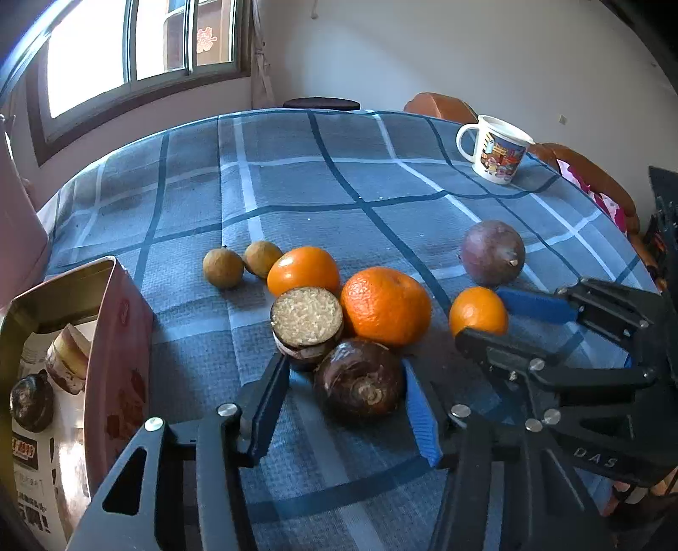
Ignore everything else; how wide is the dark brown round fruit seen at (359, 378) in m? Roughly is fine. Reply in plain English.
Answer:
It's about 0.04 m across.
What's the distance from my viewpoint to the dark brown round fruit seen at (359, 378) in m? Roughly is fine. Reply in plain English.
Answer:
Around 0.10 m.
